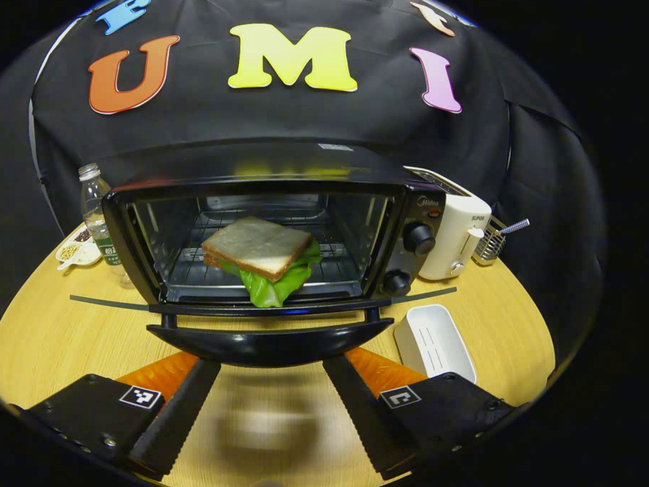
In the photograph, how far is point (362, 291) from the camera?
0.269 metres

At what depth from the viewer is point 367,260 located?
25.3 cm

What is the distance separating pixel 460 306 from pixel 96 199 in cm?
55.7

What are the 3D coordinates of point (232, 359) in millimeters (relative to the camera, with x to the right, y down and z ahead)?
(-40, 62, 87)

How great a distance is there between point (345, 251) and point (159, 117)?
58.6 cm

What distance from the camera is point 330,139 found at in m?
0.539

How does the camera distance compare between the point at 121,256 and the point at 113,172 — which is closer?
the point at 121,256

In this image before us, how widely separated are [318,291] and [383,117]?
562 mm

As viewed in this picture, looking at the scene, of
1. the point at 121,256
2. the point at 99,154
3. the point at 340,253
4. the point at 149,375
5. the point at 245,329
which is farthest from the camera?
the point at 99,154

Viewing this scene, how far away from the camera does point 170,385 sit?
0.067 m

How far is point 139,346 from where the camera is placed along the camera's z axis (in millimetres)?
180

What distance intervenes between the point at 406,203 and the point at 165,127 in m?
0.594

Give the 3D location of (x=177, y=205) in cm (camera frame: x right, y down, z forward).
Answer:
(-19.2, -5.9, 25.3)

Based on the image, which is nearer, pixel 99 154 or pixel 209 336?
pixel 209 336

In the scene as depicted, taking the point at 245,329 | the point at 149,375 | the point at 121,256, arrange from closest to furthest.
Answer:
1. the point at 149,375
2. the point at 121,256
3. the point at 245,329

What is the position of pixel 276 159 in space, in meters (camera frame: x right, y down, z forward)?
(-0.047, -0.101, 0.222)

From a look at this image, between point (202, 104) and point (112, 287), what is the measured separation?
51.7cm

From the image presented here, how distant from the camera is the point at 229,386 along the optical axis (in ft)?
0.577

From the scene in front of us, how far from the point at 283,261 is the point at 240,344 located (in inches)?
5.70

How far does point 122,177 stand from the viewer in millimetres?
428

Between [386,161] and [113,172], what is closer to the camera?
[386,161]

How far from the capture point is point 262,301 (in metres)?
0.211

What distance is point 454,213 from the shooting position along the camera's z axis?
275 millimetres
